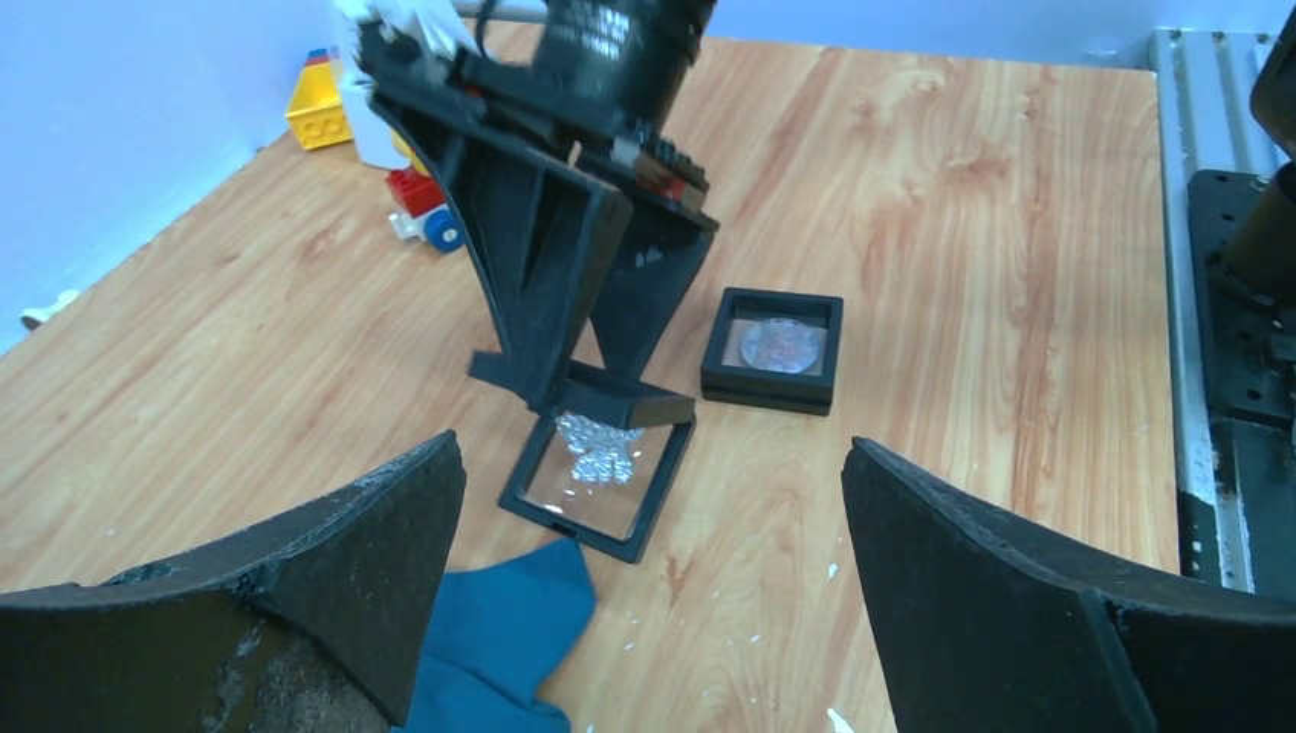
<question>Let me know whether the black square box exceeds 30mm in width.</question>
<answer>yes</answer>
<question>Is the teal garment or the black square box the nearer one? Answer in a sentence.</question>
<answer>Between the teal garment and the black square box, the one closer to the camera is the teal garment.</answer>
